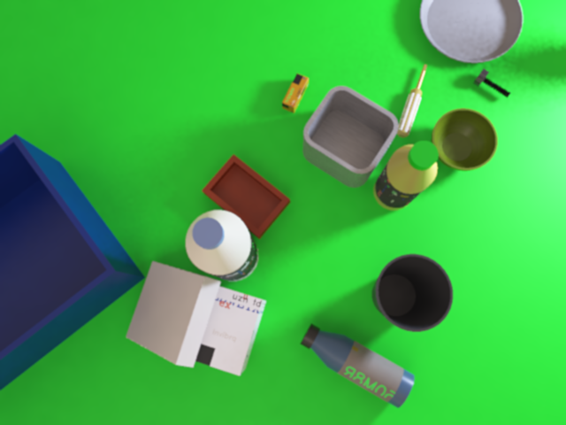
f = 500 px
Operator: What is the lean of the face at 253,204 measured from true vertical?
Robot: about 90 degrees
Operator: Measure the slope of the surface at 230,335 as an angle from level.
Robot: about 0 degrees
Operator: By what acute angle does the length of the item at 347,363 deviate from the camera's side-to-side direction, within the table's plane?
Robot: about 29 degrees
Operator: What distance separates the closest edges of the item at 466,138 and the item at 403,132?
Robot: about 3 cm
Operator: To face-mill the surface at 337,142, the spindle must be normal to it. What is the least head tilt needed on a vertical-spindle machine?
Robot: about 0 degrees
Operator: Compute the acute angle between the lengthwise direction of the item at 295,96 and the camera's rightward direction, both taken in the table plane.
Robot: about 65 degrees
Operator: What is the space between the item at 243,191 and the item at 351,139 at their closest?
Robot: about 6 cm
